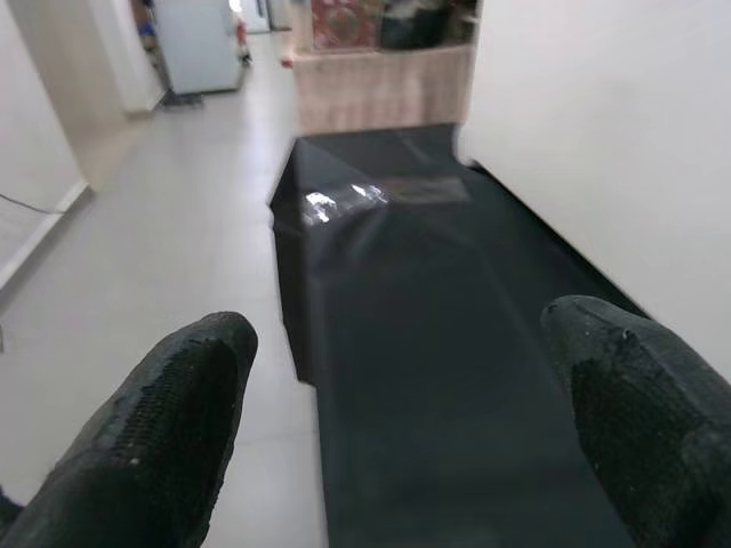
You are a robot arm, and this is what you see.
**Question:** Estimate the real-world distance between the point at (x=484, y=313) and the point at (x=354, y=464). [inches]
**Answer:** 6.2

**Question:** Tell me the distance between the camera and the point at (x=354, y=464). [inches]
**Answer:** 10.2

**Question:** which one is more distant the point at (x=304, y=106) or the point at (x=632, y=376)
**Answer:** point at (x=304, y=106)

**Question:** What's the z-distance of the point at (x=484, y=313) from the camera? [inches]
**Answer:** 14.1

**Question:** What's the range from the camera to the point at (x=641, y=461)? [inches]
**Answer:** 2.7

**Question:** Length of the straight line joining the point at (x=632, y=376) and the point at (x=641, y=461)? [inches]
**Answer:** 0.5

**Question:** From this vantage point, how far off is the point at (x=483, y=270)? [inches]
**Answer:** 15.8

**Question:** Give me the depth of the point at (x=468, y=241). [inches]
**Answer:** 17.2

